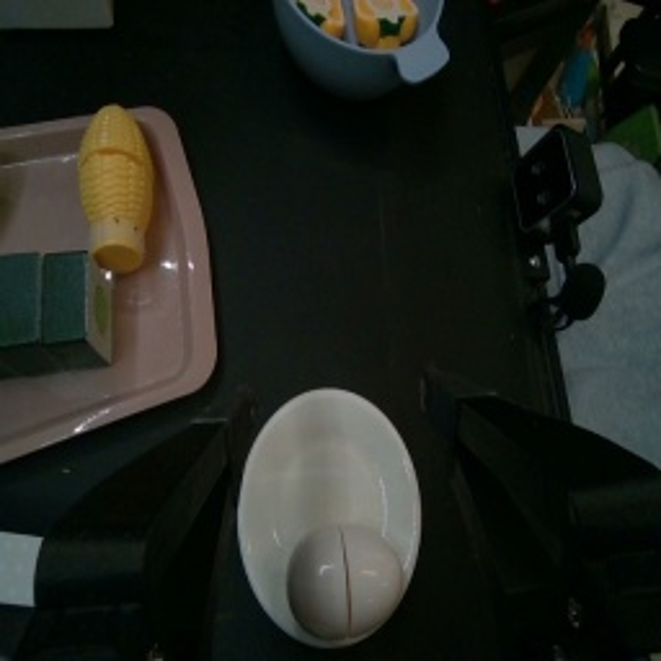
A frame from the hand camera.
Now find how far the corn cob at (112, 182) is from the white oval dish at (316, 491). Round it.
0.16 meters
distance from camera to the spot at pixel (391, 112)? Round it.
0.29 meters
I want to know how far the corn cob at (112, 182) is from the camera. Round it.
0.21 meters
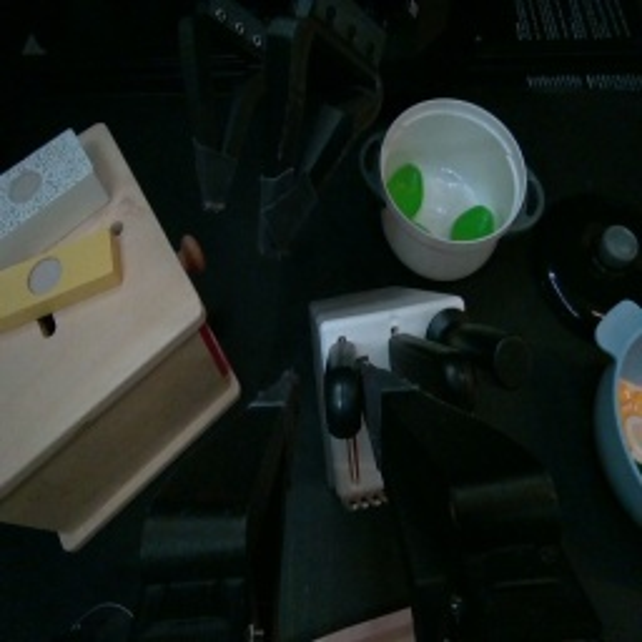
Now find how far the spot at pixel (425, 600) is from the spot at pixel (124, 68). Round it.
0.48 meters
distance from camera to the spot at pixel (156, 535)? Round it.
0.07 meters
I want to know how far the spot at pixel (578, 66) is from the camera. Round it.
0.42 meters
